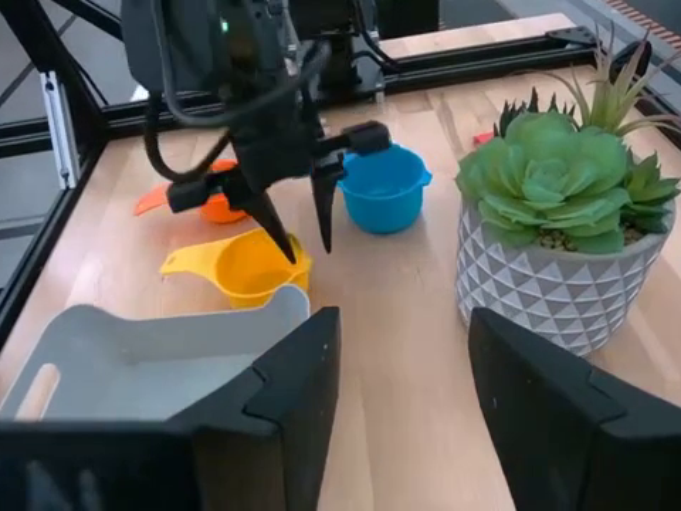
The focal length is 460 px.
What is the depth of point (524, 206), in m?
0.27
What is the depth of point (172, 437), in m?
0.03
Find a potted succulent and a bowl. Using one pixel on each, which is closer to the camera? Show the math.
Potted succulent: pixel (569, 205), depth ~ 25.7 cm
Bowl: pixel (386, 179), depth ~ 48.2 cm
Depths: 25.7 < 48.2
Answer: potted succulent
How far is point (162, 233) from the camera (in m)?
0.51
